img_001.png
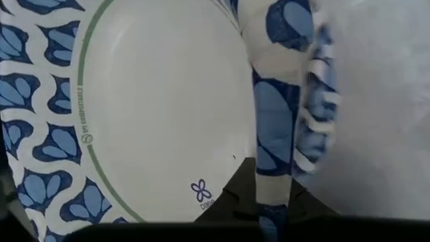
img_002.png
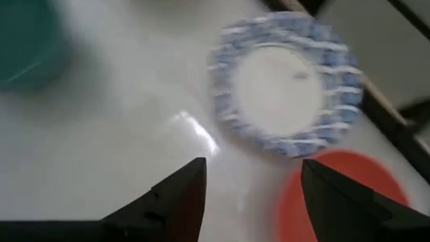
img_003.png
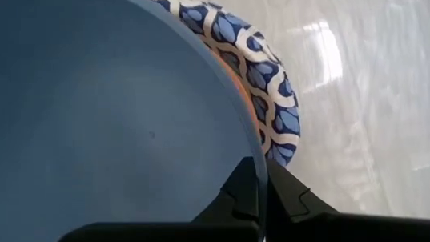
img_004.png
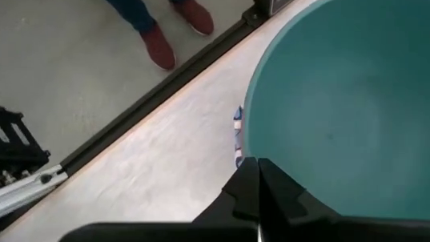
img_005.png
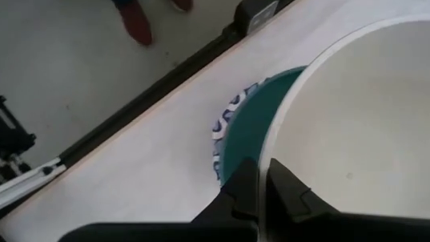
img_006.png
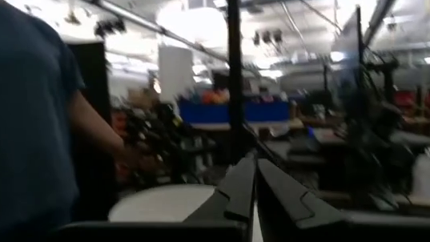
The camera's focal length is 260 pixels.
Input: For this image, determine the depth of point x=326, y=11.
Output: 372.7 cm
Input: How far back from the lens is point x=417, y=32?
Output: 391.3 cm
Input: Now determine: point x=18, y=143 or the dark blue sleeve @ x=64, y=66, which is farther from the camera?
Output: the dark blue sleeve @ x=64, y=66
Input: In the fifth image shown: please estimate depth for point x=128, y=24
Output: 114.5 cm
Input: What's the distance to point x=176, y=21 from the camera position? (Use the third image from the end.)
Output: 127.3 cm
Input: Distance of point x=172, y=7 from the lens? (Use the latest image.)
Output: 369.7 cm
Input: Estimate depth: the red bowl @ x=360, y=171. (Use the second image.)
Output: 29.0 cm
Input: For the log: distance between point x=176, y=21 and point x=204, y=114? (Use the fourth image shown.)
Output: 109.1 cm
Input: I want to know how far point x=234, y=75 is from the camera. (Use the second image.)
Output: 38.5 cm
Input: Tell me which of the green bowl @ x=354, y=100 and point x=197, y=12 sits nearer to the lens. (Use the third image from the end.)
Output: the green bowl @ x=354, y=100
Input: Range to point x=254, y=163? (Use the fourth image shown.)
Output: 9.7 cm
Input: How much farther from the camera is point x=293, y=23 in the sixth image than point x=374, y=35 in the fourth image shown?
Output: 414.7 cm
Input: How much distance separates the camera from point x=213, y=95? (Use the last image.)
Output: 309.2 cm
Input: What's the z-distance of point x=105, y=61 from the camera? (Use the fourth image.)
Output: 126.6 cm
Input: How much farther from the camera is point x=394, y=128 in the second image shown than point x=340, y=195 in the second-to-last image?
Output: 22.8 cm
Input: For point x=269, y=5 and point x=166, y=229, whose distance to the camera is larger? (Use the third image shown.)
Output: point x=269, y=5
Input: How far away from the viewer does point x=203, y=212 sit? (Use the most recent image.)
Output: 6.2 cm
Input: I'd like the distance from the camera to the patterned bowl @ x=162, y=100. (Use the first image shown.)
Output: 17.7 cm
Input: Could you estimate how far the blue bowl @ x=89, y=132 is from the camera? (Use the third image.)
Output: 13.9 cm
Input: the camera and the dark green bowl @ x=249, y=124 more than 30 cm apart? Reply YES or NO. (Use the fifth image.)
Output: NO
